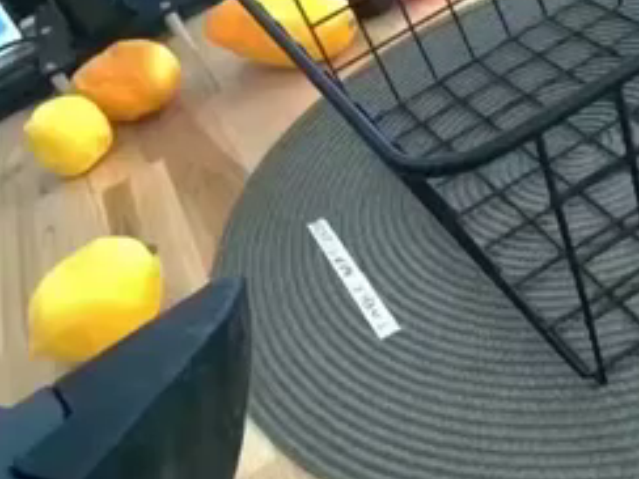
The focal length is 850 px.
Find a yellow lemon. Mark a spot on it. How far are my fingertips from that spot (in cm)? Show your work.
Where the fingertips would meet: at (468, 310), depth ~ 10.9 cm
Yellow lemon: at (98, 294), depth ~ 38.7 cm
Ahead = object depth - fingertip depth = 38.7 - 10.9 = 27.8 cm
Right of the fingertips ~ -14.2 cm
Down from the fingertips ~ 4.0 cm
Distance = sqrt(ahead**2 + right**2 + down**2) = sqrt(27.8**2 + (-14.2)**2 + 4.0**2) = 31.5 cm
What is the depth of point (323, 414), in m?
0.329
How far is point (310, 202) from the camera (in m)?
0.448
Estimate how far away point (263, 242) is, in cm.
43.6
